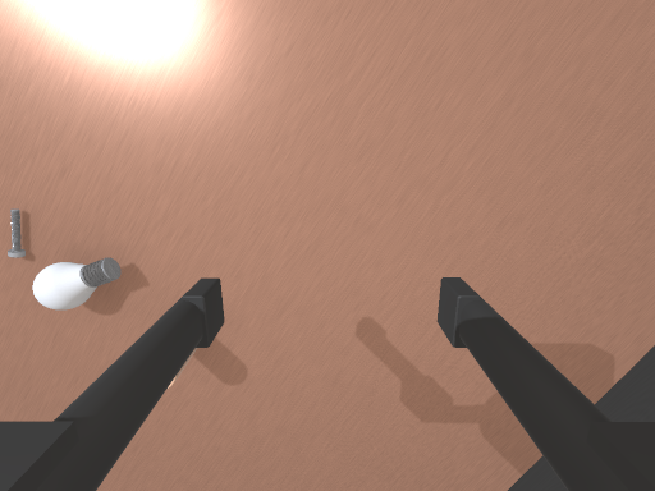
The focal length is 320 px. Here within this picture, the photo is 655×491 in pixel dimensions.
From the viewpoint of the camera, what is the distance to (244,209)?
0.23 m

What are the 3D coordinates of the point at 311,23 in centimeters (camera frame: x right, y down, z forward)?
(-1.0, -14.0, 20.5)

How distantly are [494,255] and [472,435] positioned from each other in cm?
16.7

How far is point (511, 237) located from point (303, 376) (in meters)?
0.20

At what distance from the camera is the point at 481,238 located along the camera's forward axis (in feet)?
0.80

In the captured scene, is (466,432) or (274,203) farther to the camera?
(466,432)

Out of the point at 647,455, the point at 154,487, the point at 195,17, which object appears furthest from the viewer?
the point at 154,487

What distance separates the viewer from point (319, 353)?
0.27 meters

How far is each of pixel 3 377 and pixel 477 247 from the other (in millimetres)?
393

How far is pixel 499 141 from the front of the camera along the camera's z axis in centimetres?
22.6

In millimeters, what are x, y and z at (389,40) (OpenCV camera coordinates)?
(40, -132, 209)

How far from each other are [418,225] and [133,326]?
23.4 centimetres

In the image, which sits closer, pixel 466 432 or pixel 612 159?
pixel 612 159

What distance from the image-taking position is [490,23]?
0.681 feet

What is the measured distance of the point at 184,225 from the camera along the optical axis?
9.30 inches

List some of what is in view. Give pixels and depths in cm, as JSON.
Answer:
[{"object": "bolt", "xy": [15, 235], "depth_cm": 22.9}, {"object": "bulb", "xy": [73, 283], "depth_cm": 21.7}]

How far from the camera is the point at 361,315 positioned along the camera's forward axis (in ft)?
0.84

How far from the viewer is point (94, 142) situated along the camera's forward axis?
0.22 m
